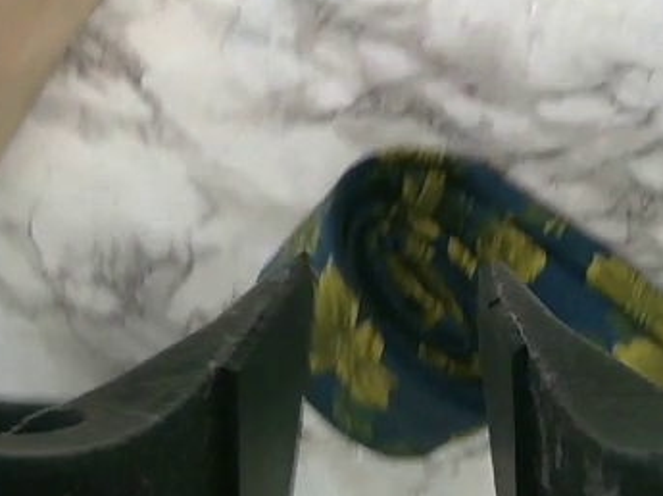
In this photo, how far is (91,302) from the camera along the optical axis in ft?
1.15

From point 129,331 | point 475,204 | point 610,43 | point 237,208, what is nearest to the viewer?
point 610,43

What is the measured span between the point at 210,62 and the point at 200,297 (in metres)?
0.10

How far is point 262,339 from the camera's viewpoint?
0.350 ft

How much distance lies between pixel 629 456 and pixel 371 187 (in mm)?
189

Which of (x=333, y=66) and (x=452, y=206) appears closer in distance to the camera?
(x=452, y=206)

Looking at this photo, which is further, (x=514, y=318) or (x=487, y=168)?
(x=487, y=168)

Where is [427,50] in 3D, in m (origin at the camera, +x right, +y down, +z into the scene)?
(0.032, -0.065, 0.243)

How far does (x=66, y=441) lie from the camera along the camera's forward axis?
0.225ft

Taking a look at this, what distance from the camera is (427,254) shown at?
9.29 inches

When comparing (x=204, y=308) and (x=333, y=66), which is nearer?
(x=333, y=66)

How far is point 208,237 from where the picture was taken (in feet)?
1.01

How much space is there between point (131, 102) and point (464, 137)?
0.478 feet

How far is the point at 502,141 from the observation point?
23.6cm

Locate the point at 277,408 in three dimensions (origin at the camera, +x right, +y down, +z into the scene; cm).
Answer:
(-0.8, 2.4, 11.7)

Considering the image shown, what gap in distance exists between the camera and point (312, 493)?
1.014ft

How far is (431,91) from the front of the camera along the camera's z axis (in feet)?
0.81

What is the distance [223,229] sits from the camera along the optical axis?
30.3cm

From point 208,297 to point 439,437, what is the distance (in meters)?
0.13

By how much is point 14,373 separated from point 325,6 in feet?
0.81

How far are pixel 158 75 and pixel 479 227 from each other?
14.8cm

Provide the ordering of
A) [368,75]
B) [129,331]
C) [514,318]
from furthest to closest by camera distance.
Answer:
[129,331], [368,75], [514,318]

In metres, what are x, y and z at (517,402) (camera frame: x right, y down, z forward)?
(0.021, 0.017, 0.084)
